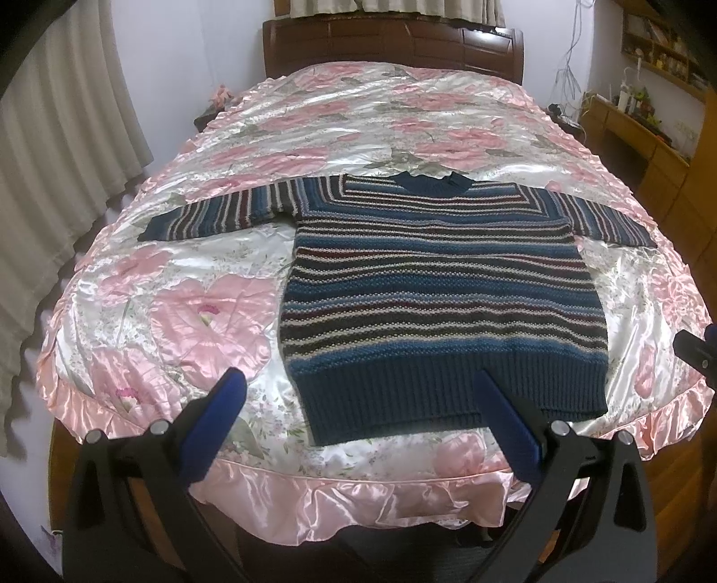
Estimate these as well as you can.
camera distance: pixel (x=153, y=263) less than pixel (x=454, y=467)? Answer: no
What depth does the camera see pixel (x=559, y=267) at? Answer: 15.1 in
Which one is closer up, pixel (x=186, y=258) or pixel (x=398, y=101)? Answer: pixel (x=186, y=258)
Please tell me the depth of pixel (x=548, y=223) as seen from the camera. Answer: 17.7 in
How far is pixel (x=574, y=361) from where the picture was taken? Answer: 11.3 in
